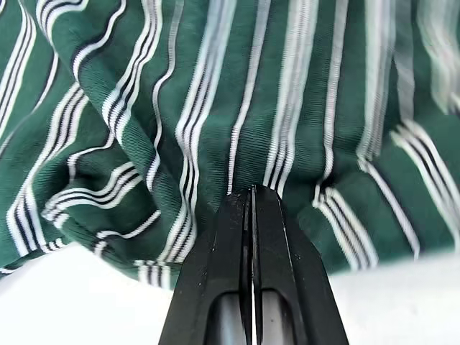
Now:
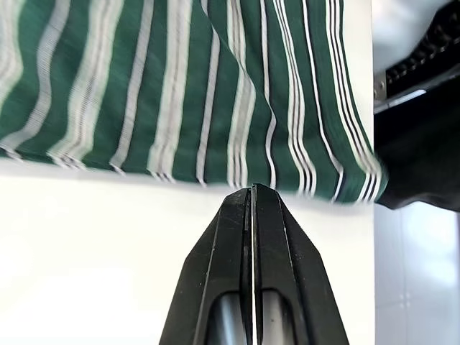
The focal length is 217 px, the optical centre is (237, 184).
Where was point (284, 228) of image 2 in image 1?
on the gripper
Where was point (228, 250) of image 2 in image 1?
on the gripper
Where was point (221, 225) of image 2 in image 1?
on the gripper
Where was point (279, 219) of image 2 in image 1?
on the gripper
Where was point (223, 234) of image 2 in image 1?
on the gripper
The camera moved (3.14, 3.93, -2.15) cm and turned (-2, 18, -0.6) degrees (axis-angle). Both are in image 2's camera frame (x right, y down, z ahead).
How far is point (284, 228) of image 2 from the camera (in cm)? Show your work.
Match in image 1: it moves with the camera, so can't triangulate
Estimated depth ≈ 6.6 cm
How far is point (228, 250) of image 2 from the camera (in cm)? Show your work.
Match in image 1: it moves with the camera, so can't triangulate
Estimated depth ≈ 6.1 cm
